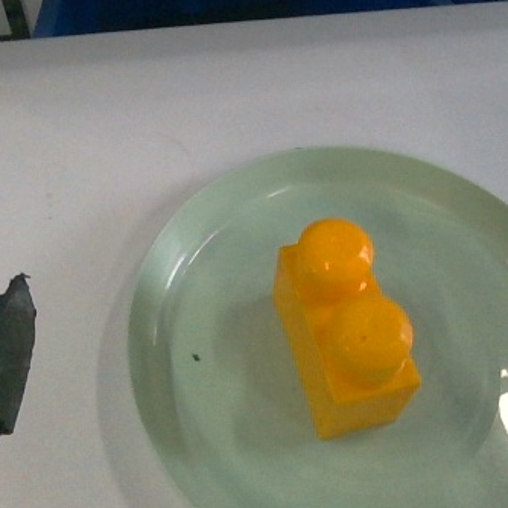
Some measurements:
(1) By how much, and which way, is the brick at column 347, row 335 off to the side of the gripper?
1. left 0.029 meters
2. right 0.029 meters
Solution: 2
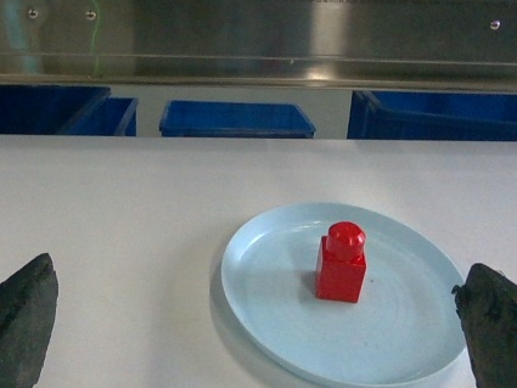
(2) By how much, and which way, is the small red brick off to the side of the gripper?
1. right 0.077 meters
2. left 0.077 meters
Solution: 1
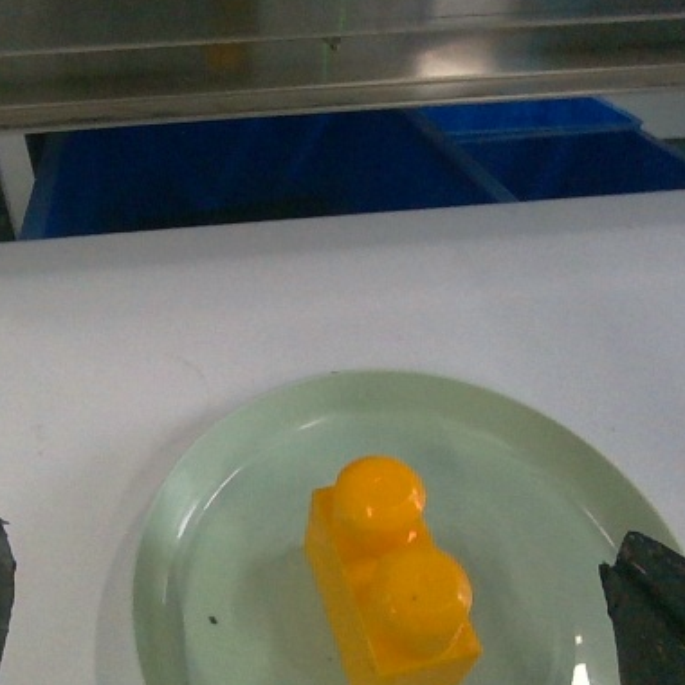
(3) By how much, and which way, is the yellow brick at column 393, row 584 off to the side of the gripper?
1. right 0.032 meters
2. left 0.032 meters
Solution: 1
